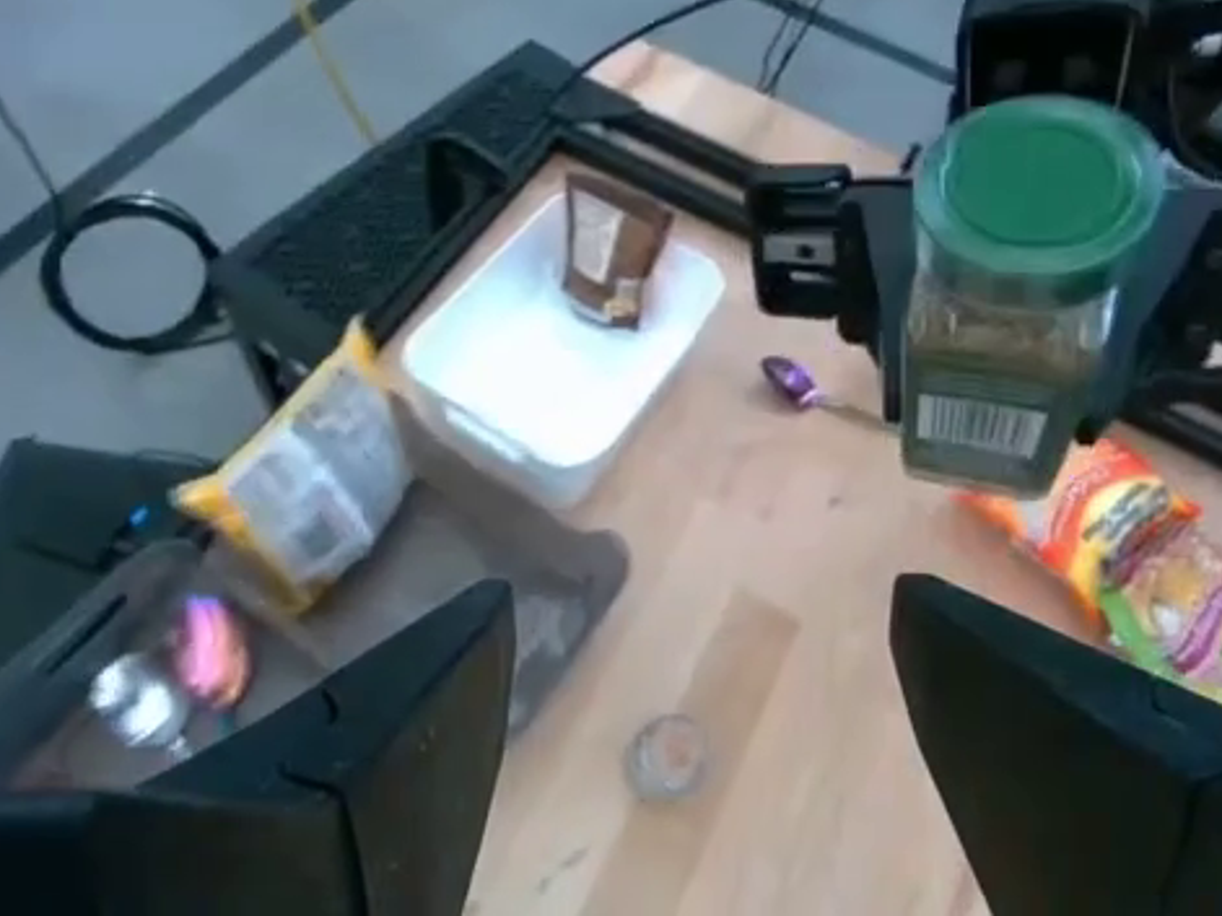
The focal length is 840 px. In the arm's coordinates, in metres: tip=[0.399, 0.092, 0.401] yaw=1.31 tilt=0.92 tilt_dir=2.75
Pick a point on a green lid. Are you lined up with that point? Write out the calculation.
Green lid: pixel (1041, 177)
Spot straight below the gripper: (519, 891)
Error right in the image ≈ 0.073 m
Error up in the image ≈ 0.091 m
Image right, in the arm's axes = (cos(yaw), sin(yaw)) = (cos(1.31), sin(1.31)) = (0.258, 0.966)
Image up, in the arm's axes = (-sin(yaw), cos(yaw)) = (-0.966, 0.258)
Move = error right × image right + error up × image up = 0.073 × (0.258, 0.966) + 0.091 × (-0.966, 0.258) = (-0.069, 0.094) m
Target = tip + move = (0.399, 0.092) + (-0.069, 0.094) = (0.330, 0.186) m
Length of the move = √((-0.069)² + 0.094²) = 0.117 m
Lined up (within 0.02 m)? 0.117 ≥ 0.02, so no
